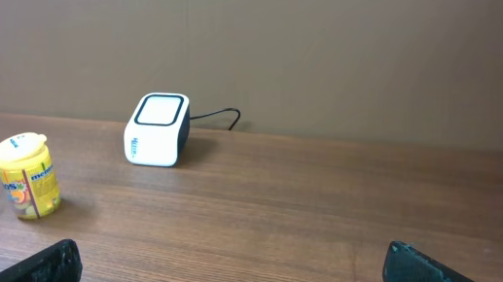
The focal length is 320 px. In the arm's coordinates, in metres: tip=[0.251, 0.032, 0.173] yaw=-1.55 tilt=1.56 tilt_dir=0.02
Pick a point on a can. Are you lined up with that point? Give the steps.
Can: pixel (22, 158)
Spot straight below the gripper: below the picture
Offset right in the picture ≈ -0.244 m
Offset up in the picture ≈ 0.245 m
Picture right, in the arm's axes = (cos(yaw), sin(yaw)) = (cos(-1.55), sin(-1.55)) = (0.021, -1.000)
Picture up, in the arm's axes = (-sin(yaw), cos(yaw)) = (1.000, 0.021)
Move = offset right * picture right + offset up * picture up = -0.244 * (0.021, -1.000) + 0.245 * (1.000, 0.021) = (0.240, 0.249) m
New position = tip + move = (0.251, 0.032) + (0.240, 0.249) = (0.491, 0.281) m
Distance to move = sqrt(0.240^2 + 0.249^2) = 0.346 m
Lined up (within 0.02 m)? 0.346 >= 0.02, so no
